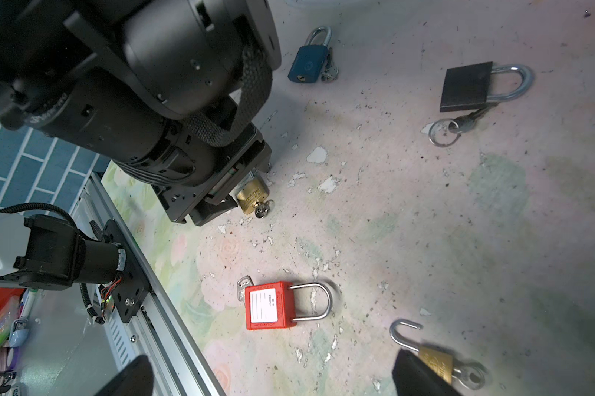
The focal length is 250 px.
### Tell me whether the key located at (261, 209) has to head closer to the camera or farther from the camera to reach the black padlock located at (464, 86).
closer

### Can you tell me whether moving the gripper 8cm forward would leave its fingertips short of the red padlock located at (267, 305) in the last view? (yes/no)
yes

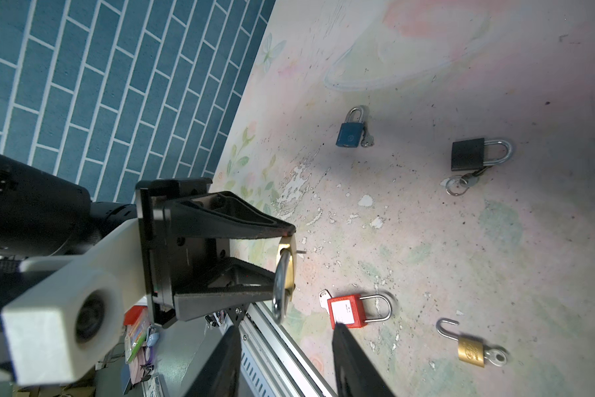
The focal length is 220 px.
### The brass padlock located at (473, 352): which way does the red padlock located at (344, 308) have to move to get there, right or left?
right

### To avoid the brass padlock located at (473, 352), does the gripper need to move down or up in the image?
up

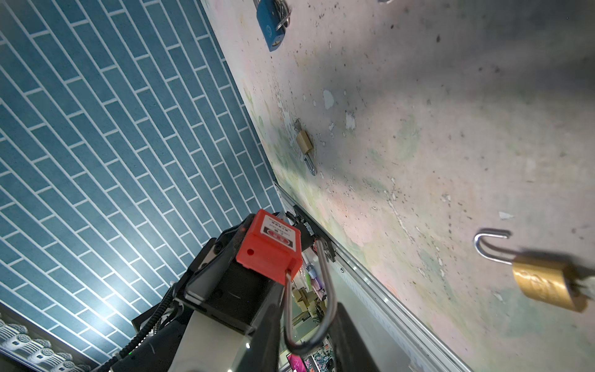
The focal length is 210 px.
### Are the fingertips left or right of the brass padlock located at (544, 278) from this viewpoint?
left

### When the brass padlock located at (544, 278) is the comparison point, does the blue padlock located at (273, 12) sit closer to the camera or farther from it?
farther

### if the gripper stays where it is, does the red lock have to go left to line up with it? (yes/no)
no

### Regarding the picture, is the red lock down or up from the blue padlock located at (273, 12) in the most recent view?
down

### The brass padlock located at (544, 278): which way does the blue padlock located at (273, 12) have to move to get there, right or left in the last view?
right

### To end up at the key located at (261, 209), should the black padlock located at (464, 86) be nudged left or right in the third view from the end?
left

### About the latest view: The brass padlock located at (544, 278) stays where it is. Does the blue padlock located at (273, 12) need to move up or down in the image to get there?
down

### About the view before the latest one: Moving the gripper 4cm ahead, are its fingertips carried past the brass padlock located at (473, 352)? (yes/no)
no

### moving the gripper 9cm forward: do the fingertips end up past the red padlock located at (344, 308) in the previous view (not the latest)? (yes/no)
no

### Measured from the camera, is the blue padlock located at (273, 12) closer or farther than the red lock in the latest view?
farther

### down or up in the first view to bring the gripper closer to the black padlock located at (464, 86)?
up

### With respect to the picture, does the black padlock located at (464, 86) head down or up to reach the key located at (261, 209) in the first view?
down

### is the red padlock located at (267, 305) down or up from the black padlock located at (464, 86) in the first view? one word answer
down

